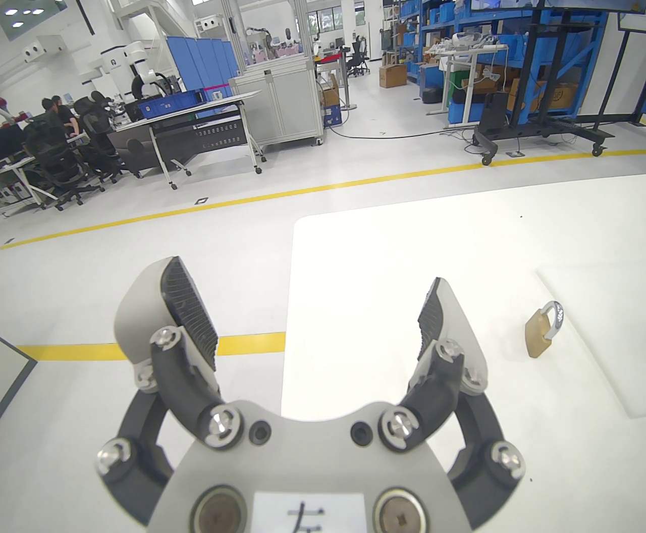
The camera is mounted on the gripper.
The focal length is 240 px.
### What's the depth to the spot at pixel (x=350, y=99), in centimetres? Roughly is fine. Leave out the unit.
435

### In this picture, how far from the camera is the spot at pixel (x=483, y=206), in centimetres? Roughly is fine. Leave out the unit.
44

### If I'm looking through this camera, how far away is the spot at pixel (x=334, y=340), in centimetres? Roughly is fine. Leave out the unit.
31

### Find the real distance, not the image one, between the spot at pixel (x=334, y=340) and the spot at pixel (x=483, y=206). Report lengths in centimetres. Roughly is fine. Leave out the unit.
38

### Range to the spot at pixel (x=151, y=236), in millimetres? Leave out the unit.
2008

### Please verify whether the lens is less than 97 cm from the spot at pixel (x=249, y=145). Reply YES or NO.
NO.

